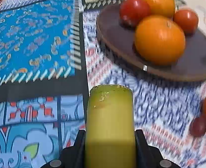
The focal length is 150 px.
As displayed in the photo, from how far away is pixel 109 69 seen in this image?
18.8 cm

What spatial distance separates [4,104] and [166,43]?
0.199m

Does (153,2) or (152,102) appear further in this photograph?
(153,2)

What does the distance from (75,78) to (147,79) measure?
0.086 m

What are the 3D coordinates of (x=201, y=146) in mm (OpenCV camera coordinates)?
(106, 66, 132)

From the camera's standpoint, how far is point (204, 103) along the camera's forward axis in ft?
0.496

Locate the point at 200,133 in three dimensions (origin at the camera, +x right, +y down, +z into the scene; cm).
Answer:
(10.3, 5.1, 13.4)

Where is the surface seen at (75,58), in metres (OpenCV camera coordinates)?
(-0.036, -0.033, 0.196)

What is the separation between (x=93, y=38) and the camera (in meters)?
0.213

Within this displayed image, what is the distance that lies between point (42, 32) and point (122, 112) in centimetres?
19.1

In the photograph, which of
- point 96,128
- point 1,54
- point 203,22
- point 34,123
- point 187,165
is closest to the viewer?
point 96,128

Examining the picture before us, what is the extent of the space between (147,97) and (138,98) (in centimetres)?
1.0

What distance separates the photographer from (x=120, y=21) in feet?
0.747

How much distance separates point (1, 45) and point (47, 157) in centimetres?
20.1

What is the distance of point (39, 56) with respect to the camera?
19.5cm

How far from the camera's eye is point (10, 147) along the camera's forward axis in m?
0.132

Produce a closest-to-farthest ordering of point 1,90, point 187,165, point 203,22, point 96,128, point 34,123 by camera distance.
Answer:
point 96,128 → point 187,165 → point 34,123 → point 1,90 → point 203,22

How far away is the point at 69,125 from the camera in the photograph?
14.7 cm

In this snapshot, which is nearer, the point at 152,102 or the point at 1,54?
the point at 152,102

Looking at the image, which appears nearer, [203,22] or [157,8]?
[157,8]

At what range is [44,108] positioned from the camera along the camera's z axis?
156 millimetres

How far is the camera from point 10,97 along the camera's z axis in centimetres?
16.3

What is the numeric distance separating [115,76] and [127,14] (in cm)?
9.5
